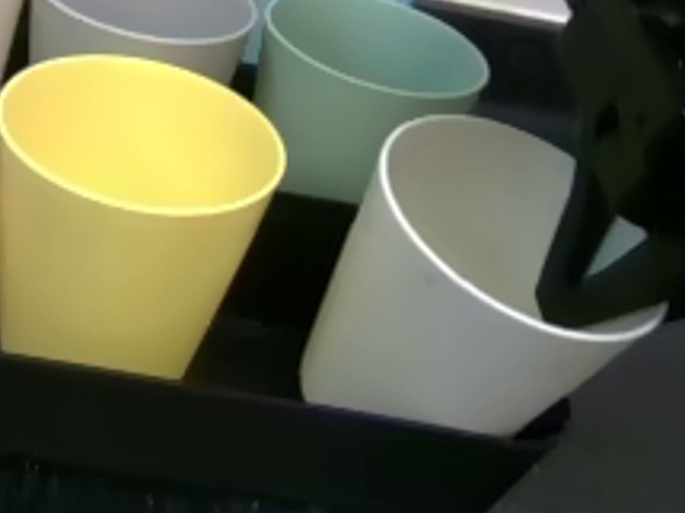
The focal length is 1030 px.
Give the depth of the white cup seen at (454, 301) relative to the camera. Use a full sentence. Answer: In this image, the depth of the white cup seen at (454, 301) is roughly 254 mm.
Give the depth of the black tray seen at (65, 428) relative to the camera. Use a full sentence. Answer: In this image, the depth of the black tray seen at (65, 428) is roughly 271 mm.
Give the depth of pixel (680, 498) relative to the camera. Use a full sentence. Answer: In this image, the depth of pixel (680, 498) is roughly 359 mm.
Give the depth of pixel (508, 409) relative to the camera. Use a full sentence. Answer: In this image, the depth of pixel (508, 409) is roughly 280 mm.
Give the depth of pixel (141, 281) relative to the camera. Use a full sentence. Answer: In this image, the depth of pixel (141, 281) is roughly 259 mm.
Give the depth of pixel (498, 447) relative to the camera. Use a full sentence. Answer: In this image, the depth of pixel (498, 447) is roughly 288 mm.
